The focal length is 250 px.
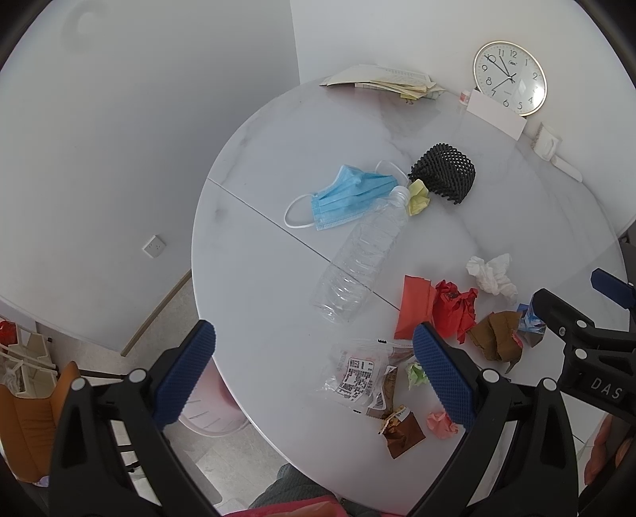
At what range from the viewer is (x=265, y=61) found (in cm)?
76.7

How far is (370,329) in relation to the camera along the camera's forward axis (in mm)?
289

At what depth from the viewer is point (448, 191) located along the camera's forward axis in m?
0.36

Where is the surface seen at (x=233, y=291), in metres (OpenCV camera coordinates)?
(-0.112, 0.045, 0.327)

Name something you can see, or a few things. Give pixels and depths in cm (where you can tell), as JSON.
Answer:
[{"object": "clear labelled bag", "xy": [358, 374]}, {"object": "pink stool", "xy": [211, 414], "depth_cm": 51.8}, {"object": "clear plastic bottle", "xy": [358, 259]}, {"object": "orange chair", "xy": [28, 430]}, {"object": "blue face mask", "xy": [350, 197], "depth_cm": 34.8}]

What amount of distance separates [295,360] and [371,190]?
26.4cm

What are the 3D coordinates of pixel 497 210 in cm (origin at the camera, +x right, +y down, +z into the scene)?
(34.5, -9.0, 35.7)

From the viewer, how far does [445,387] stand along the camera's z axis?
0.245ft

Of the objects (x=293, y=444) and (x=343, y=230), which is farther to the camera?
(x=343, y=230)

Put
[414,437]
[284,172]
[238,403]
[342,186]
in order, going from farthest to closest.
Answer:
[284,172] → [342,186] → [238,403] → [414,437]

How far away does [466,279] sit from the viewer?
306 millimetres

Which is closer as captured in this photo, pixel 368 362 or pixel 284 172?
pixel 368 362

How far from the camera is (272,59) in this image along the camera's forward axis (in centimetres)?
78.2

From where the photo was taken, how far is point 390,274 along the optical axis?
320mm

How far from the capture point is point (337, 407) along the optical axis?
0.810 ft

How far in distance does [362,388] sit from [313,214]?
0.25 metres

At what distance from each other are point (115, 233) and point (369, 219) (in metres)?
0.90

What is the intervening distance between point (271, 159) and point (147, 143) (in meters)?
0.55
